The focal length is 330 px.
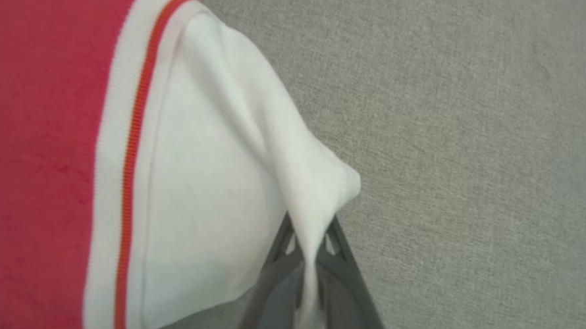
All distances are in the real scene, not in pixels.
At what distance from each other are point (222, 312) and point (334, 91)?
12.0 centimetres

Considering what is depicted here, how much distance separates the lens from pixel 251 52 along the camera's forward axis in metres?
0.13

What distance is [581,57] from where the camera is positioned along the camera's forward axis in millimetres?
239

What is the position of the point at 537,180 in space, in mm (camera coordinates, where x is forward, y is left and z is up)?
(192, -150, -10)

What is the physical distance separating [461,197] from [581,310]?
10.3 cm

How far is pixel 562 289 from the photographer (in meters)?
0.18

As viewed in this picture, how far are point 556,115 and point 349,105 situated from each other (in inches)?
6.04

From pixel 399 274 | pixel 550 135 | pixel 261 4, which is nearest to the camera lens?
pixel 399 274

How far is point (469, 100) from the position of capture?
0.635 ft

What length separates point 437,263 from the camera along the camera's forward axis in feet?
0.53

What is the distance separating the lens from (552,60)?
8.91 inches

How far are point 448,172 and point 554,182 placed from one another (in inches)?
3.18

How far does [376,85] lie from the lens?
0.587ft

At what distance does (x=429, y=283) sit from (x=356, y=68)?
0.391 feet

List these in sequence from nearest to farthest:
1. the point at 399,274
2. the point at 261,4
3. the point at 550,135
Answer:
1. the point at 399,274
2. the point at 261,4
3. the point at 550,135

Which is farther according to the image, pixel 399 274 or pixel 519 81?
pixel 519 81

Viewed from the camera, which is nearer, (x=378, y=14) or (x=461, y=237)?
(x=461, y=237)

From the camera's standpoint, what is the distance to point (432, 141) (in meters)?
0.18

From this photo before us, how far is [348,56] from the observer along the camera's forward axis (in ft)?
0.59

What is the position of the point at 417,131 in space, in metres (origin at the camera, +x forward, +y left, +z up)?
(0.177, -0.068, 0.018)

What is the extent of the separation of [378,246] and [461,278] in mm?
50

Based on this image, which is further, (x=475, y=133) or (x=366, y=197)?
(x=475, y=133)

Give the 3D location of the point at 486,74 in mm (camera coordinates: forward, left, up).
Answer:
(203, -123, 57)
